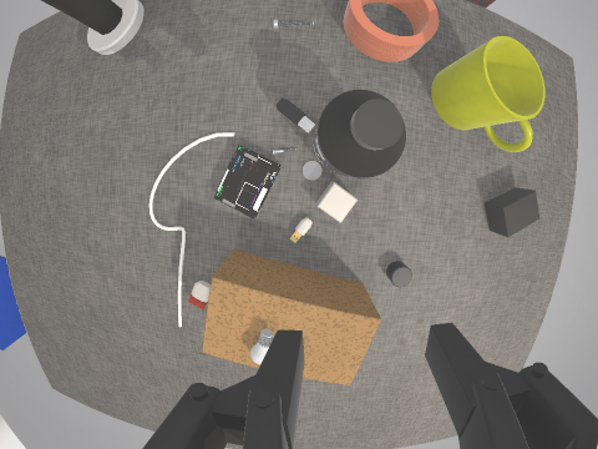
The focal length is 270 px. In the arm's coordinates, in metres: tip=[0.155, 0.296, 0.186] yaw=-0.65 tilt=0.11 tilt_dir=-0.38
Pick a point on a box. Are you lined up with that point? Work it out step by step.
Box: pixel (289, 304)
Where the gripper would land: (320, 217)
Offset right in the picture ≈ -0.034 m
Offset up in the picture ≈ -0.059 m
Picture right, in the arm's axes = (cos(yaw), sin(yaw)) = (cos(-0.65), sin(-0.65)) = (0.796, -0.605)
Picture up, in the arm's axes = (-sin(yaw), cos(yaw)) = (0.605, 0.796)
Move = offset right · picture right + offset up · picture up = -0.034 · (0.796, -0.605) + (-0.059) · (0.605, 0.796) = (-0.063, -0.026) m
New position = tip + move = (0.155, 0.296) + (-0.063, -0.026) = (0.092, 0.270) m
Distance to move = √((-0.063)² + (-0.026)²) = 0.068 m
Lined up (within 0.02 m)? 0.068 ≥ 0.02, so no
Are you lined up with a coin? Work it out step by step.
Coin: pixel (312, 170)
Where the gripper would land: (320, 217)
Offset right in the picture ≈ -0.009 m
Offset up in the picture ≈ 0.053 m
Picture right, in the arm's axes = (cos(yaw), sin(yaw)) = (cos(-0.65), sin(-0.65)) = (0.796, -0.605)
Picture up, in the arm's axes = (-sin(yaw), cos(yaw)) = (0.605, 0.796)
Move = offset right · picture right + offset up · picture up = -0.009 · (0.796, -0.605) + 0.053 · (0.605, 0.796) = (0.025, 0.048) m
New position = tip + move = (0.155, 0.296) + (0.025, 0.048) = (0.180, 0.344) m
Distance to move = √(0.025² + 0.048²) = 0.054 m
Lined up (within 0.02 m)? 0.054 ≥ 0.02, so no
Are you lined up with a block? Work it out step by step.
Block: pixel (336, 201)
Where the gripper would land: (320, 217)
Offset right in the picture ≈ 0.014 m
Offset up in the picture ≈ 0.021 m
Picture right, in the arm's axes = (cos(yaw), sin(yaw)) = (cos(-0.65), sin(-0.65)) = (0.796, -0.605)
Picture up, in the arm's axes = (-sin(yaw), cos(yaw)) = (0.605, 0.796)
Move = offset right · picture right + offset up · picture up = 0.014 · (0.796, -0.605) + 0.021 · (0.605, 0.796) = (0.024, 0.008) m
New position = tip + move = (0.155, 0.296) + (0.024, 0.008) = (0.179, 0.304) m
Distance to move = √(0.024² + 0.008²) = 0.025 m
Lined up (within 0.02 m)? 0.025 ≥ 0.02, so no
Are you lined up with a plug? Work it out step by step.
Plug: pixel (302, 228)
Where the gripper would land: (320, 217)
Offset right in the picture ≈ -0.021 m
Offset up in the picture ≈ -0.009 m
Picture right, in the arm's axes = (cos(yaw), sin(yaw)) = (cos(-0.65), sin(-0.65)) = (0.796, -0.605)
Picture up, in the arm's axes = (-sin(yaw), cos(yaw)) = (0.605, 0.796)
Move = offset right · picture right + offset up · picture up = -0.021 · (0.796, -0.605) + (-0.009) · (0.605, 0.796) = (-0.022, 0.006) m
New position = tip + move = (0.155, 0.296) + (-0.022, 0.006) = (0.133, 0.302) m
Distance to move = √((-0.022)² + 0.006²) = 0.023 m
Lined up (within 0.02 m)? 0.023 ≥ 0.02, so no
